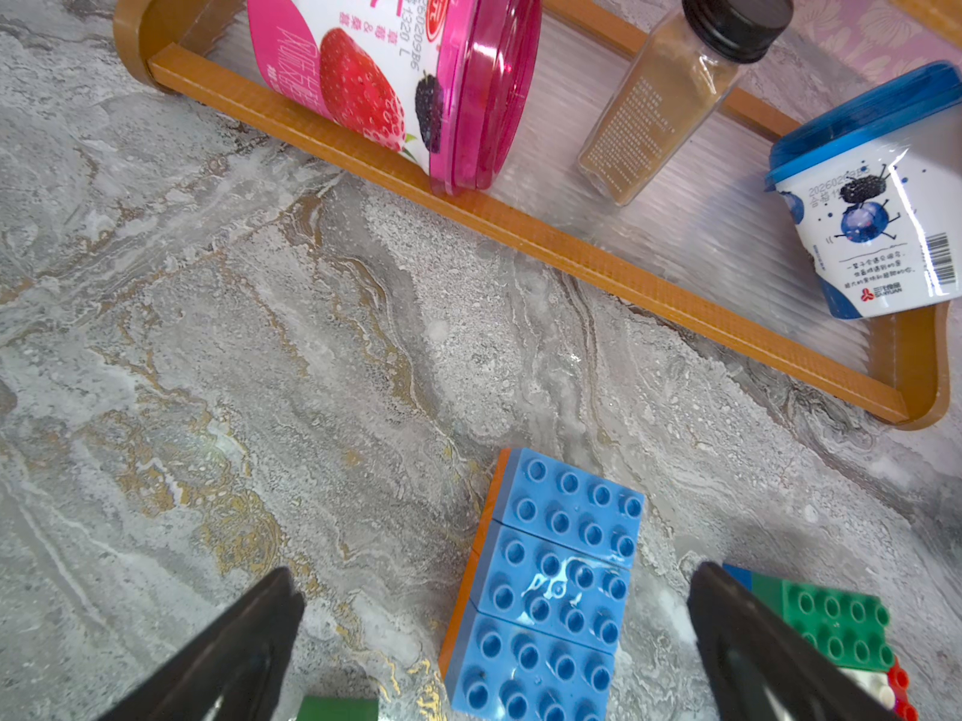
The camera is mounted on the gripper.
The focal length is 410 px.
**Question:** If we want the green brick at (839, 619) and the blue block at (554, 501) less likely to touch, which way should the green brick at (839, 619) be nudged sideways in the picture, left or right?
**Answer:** right

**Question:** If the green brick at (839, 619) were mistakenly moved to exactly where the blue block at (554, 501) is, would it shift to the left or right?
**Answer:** left

